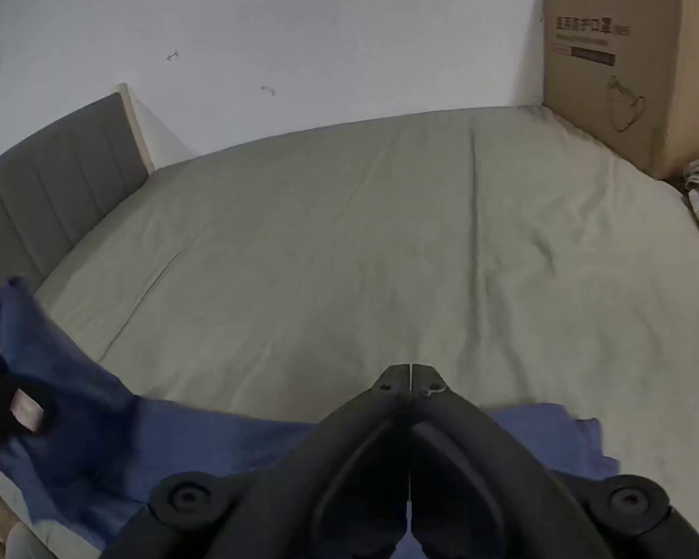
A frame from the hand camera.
Q1. How far into the scene is the point at (273, 154), counting from the camera?
A1. About 85.0 cm

Q2. How far into the scene is the point at (203, 38), counting from the camera?
A2. About 80.9 cm

Q3. How far into the scene is the point at (370, 304), counting from the camera?
A3. About 35.4 cm

Q4. How far into the scene is the point at (136, 219), counting from the camera?
A4. About 74.6 cm

Q5. How far into the scene is the point at (669, 131), counting from the camera?
A5. About 33.2 cm

Q6. How far into the scene is the point at (390, 114), counting from the camera?
A6. About 94.0 cm

Q7. Where along the depth axis is the point at (158, 193), counting from the camera?
A7. About 86.4 cm

Q8. Tell me how far it is between the point at (158, 193) and the point at (669, 131).
A8. About 128.2 cm

